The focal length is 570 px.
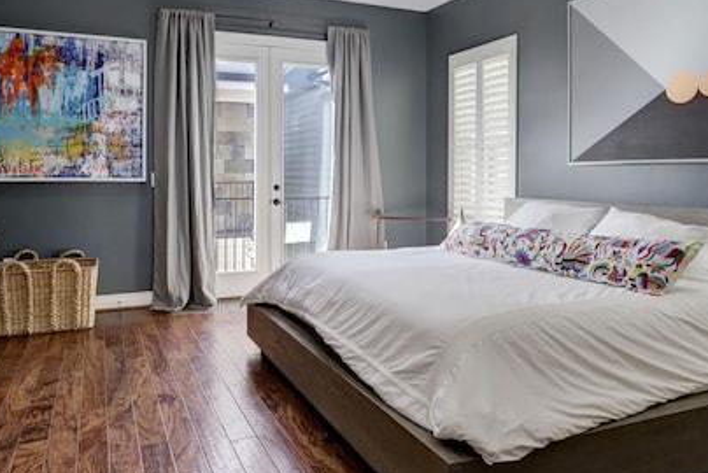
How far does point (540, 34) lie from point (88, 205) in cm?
372

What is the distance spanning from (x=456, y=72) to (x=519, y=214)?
5.91 ft

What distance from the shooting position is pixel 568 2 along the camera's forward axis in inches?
157

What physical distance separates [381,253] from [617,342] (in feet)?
5.36

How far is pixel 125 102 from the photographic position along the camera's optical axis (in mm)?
4357

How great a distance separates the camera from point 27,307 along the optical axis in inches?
152

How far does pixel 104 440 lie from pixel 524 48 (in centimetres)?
386

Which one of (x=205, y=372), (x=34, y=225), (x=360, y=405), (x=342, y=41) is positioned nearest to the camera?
(x=360, y=405)

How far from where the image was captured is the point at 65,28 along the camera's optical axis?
13.7 feet

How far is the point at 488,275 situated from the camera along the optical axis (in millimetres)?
2839

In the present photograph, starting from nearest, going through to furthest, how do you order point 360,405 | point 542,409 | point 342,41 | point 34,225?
point 542,409 → point 360,405 → point 34,225 → point 342,41

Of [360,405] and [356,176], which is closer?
[360,405]

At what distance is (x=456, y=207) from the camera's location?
523 cm

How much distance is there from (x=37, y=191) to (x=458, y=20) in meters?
3.87

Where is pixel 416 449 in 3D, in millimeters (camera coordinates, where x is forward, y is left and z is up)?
(1874, -188, -658)

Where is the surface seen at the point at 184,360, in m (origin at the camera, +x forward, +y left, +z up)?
(3.46, 1.03, -0.74)

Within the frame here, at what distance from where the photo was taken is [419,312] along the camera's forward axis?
2.17m

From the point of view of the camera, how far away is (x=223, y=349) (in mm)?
3694

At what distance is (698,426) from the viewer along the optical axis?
7.14 ft

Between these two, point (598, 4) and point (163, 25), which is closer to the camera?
point (598, 4)

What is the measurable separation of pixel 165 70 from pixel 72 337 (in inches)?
85.0

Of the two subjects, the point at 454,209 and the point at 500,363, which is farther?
the point at 454,209

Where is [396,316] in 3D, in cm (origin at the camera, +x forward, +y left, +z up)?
(222, -16, -30)
